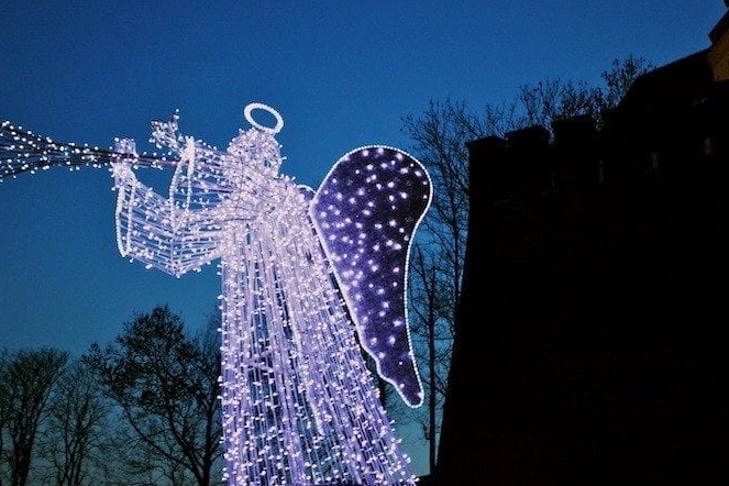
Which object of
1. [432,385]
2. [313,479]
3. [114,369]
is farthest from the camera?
[114,369]

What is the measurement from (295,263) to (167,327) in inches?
552

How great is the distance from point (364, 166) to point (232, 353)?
107 inches

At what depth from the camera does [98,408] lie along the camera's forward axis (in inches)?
992

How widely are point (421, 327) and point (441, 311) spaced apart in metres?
0.60

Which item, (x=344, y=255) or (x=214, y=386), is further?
(x=214, y=386)

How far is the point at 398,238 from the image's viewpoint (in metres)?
9.38

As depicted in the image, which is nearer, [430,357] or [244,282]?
[244,282]

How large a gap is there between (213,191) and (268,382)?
2302 millimetres

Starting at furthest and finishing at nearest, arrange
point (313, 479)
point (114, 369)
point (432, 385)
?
1. point (114, 369)
2. point (432, 385)
3. point (313, 479)

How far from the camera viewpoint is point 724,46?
18.7 meters

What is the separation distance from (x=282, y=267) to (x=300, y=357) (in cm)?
108

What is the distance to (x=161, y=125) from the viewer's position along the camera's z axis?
911 centimetres

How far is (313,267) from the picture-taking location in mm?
9124

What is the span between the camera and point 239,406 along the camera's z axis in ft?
27.5

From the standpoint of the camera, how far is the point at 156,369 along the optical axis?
21820 mm

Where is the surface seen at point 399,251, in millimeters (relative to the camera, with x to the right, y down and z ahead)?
(411, 96, 9335)

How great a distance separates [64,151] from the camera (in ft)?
28.6

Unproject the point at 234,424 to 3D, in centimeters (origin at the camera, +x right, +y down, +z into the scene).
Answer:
(-135, 189, 833)

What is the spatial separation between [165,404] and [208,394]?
1.17 metres

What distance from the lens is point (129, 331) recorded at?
22.2 meters

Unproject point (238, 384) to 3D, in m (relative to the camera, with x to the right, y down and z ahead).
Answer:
(-1.34, 1.49, 8.44)
